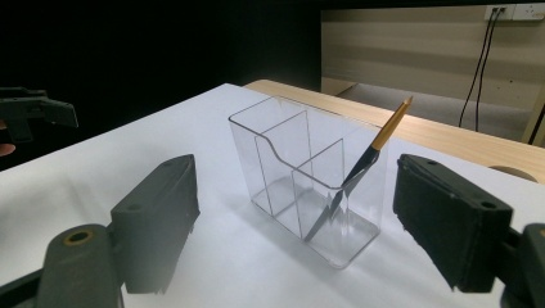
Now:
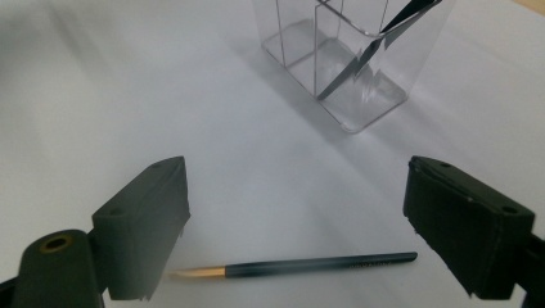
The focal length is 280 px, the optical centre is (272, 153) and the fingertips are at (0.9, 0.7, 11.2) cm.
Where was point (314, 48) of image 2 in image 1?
[294, 198]
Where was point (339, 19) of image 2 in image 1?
[311, 179]
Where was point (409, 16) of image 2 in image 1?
[358, 172]
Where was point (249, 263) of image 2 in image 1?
out of view
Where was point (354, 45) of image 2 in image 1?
[326, 194]
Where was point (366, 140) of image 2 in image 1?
[354, 273]
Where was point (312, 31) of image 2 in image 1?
[291, 185]
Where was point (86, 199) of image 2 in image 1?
out of view
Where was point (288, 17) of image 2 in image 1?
[271, 176]
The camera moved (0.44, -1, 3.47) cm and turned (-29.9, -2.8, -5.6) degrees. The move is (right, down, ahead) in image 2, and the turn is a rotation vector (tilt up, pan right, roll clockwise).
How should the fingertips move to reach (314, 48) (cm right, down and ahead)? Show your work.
Same point in image 1: (294, 198)
Lens distortion: small
Without the rotation = (294, 198) rotated by (29.9, 2.8, 5.6) degrees = (313, 50)
Shift in y = 50 - 48 = 2 px, too small to triangulate
Estimated depth ~ 17.4 cm
Right of the camera = (x - centre x) * depth / focal length = (314 - 272) * 17.4 / 280 = 2.6 cm
Down from the camera = (y - centre y) * depth / focal length = (48 - 153) * 17.4 / 280 = -6.5 cm
Offset = (right, down, depth) - fingertips = (2.6, -6.5, 17.4) - (0.9, 0.7, 11.2) = (1.7, -7.2, 6.2) cm
Between the fingers? no
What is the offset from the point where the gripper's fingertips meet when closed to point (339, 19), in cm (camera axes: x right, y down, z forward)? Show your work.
Same point in image 1: (311, 179)
Lens distortion: small
Without the rotation = (311, 179) rotated by (29.9, 2.8, 5.6) degrees = (334, 30)
Shift in y = 30 - 19 = 11 px
Pixels from centre = 30 - 153 = -123 px
Depth = (focal length * move down - pixels from centre * move ahead) / shift = (280 * (-1) - (-123) * 3.47) / 11 = (-280 - (-426.81)) / 11 = 146.81 / 11 = 13.3 cm
Right of the camera = (x - centre x) * depth / focal length = (339 - 272) * 13.3 / 280 = 3.2 cm
Down from the camera = (y - centre y) * depth / focal length = (19 - 153) * 13.3 / 280 = -6.4 cm
Offset = (right, down, depth) - fingertips = (3.2, -6.4, 13.3) - (0.9, 0.7, 11.2) = (2.3, -7.1, 2.1) cm
Between the fingers? no
